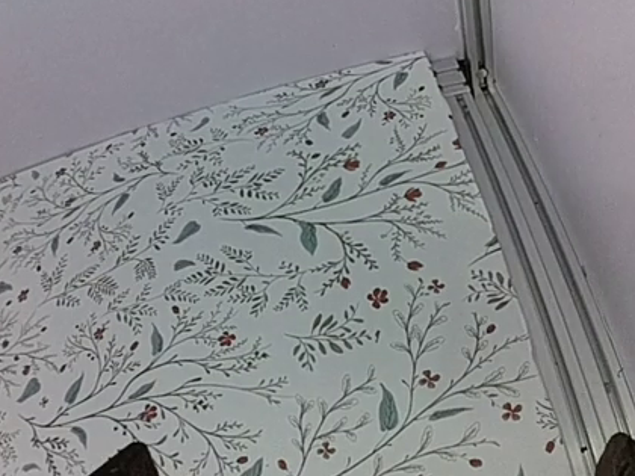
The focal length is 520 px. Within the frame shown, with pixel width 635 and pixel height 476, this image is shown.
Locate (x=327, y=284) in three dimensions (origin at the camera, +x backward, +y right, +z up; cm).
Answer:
(-41.7, 0.8, -3.8)

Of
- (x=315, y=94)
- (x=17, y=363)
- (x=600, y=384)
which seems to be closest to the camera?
(x=600, y=384)

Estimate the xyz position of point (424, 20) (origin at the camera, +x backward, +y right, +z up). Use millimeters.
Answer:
(-543, 118, 248)

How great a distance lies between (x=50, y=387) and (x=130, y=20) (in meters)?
0.395

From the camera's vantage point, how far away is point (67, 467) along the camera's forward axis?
37.8 centimetres

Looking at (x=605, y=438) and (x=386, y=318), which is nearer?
(x=605, y=438)

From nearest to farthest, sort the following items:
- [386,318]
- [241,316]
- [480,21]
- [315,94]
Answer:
[386,318]
[241,316]
[480,21]
[315,94]

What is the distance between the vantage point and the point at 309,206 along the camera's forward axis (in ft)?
1.554

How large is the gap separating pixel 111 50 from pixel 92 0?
0.067 metres

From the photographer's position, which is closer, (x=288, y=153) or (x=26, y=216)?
(x=288, y=153)

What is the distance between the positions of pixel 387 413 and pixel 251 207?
242 millimetres

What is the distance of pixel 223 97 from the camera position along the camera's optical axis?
615 mm

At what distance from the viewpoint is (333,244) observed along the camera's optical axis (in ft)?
1.445

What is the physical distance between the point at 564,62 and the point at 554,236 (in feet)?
0.474

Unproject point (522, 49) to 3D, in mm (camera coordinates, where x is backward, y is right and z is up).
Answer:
(-412, 180, 168)

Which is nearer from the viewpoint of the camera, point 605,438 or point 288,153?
point 605,438

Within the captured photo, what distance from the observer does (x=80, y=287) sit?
49.9cm

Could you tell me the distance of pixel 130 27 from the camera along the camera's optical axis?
1.741 feet

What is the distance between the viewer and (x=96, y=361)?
437 millimetres

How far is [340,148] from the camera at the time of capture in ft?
1.670

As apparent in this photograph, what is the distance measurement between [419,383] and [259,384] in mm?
120

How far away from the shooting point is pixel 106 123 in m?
0.633

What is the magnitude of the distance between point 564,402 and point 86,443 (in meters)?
0.376
